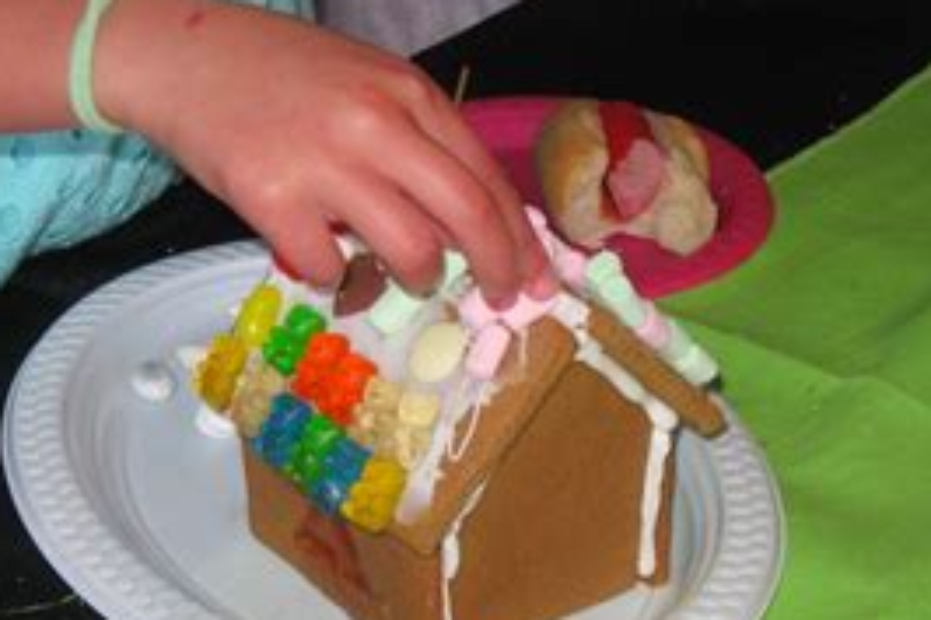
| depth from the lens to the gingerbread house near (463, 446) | 107.8 cm. |
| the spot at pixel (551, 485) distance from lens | 111.4 cm. |
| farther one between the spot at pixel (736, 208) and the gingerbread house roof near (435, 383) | The spot at pixel (736, 208). |
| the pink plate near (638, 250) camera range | 132.7 cm. |
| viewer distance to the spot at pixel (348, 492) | 108.5 cm. |
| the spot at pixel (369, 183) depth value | 101.9 cm. |
